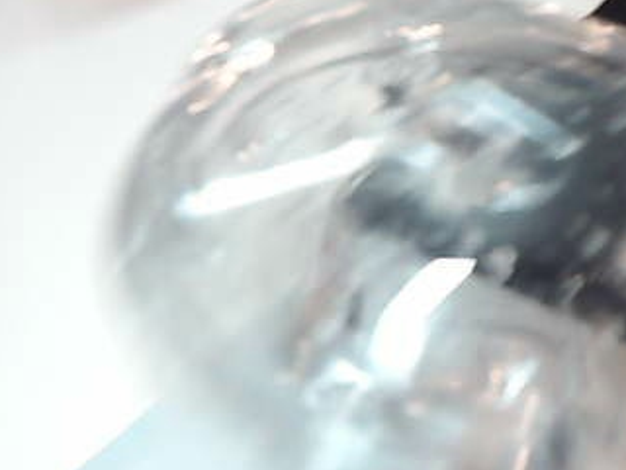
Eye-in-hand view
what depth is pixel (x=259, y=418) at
22.5 centimetres
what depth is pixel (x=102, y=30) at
43.8 centimetres
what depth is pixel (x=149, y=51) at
42.6 centimetres
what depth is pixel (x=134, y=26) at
44.5 centimetres
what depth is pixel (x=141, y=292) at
29.1 centimetres
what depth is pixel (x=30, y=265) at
29.8 centimetres
